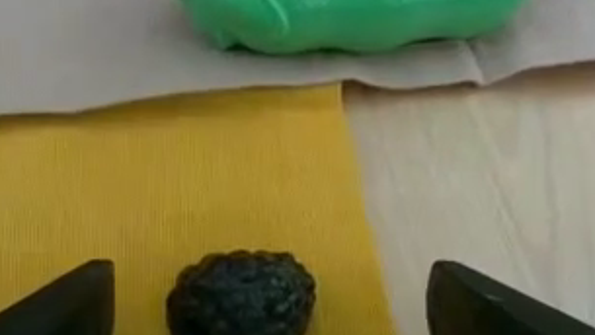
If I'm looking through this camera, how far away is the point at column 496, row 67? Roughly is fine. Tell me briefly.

16 centimetres or so.

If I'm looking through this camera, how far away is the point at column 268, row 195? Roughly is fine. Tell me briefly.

13 centimetres or so.

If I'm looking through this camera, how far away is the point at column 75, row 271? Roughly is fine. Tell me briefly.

9 centimetres or so.

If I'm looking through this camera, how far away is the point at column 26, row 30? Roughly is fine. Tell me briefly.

14 centimetres or so.

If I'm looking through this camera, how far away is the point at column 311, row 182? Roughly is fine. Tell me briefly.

13 centimetres or so.

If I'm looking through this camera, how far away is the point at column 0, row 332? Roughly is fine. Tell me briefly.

7 centimetres or so.

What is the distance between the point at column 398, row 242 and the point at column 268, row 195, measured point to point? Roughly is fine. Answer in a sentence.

It comes to 3 centimetres.

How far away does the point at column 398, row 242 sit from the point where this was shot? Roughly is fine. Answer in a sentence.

It's roughly 13 centimetres from the lens.

